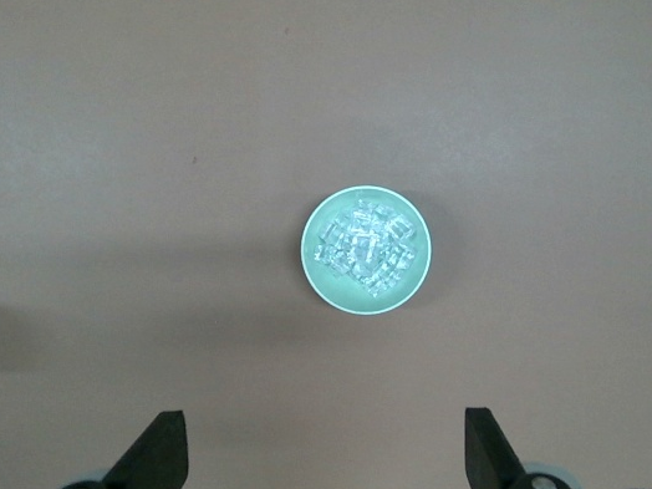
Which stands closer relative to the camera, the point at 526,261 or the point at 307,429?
the point at 526,261

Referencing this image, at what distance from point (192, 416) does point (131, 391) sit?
0.079 m

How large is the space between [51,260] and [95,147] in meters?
0.143

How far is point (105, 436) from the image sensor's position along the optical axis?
60.3 cm

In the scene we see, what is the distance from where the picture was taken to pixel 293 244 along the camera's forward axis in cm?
55.4

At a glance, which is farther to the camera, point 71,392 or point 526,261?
point 71,392

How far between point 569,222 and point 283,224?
323 millimetres

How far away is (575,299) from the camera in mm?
533

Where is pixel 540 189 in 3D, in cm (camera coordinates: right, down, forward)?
(24.0, -6.1, 52.2)

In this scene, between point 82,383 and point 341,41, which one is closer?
point 341,41

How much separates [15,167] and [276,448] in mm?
447

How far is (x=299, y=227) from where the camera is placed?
55.1 cm

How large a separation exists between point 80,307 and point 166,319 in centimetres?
10.3

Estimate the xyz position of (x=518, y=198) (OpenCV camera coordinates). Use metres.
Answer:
(0.215, -0.052, 0.525)

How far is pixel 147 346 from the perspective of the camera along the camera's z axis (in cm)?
58.4

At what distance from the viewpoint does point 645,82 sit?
1.634 ft

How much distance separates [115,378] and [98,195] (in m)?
0.219

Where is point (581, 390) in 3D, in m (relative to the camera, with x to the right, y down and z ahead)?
(0.301, 0.171, 0.545)

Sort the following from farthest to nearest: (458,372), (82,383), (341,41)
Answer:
(82,383), (458,372), (341,41)

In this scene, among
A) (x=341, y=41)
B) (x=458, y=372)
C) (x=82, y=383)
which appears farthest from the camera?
(x=82, y=383)

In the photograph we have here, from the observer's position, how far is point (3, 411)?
0.610 metres

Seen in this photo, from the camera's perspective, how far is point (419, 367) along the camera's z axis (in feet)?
1.833

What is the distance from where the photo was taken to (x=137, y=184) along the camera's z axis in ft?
1.840
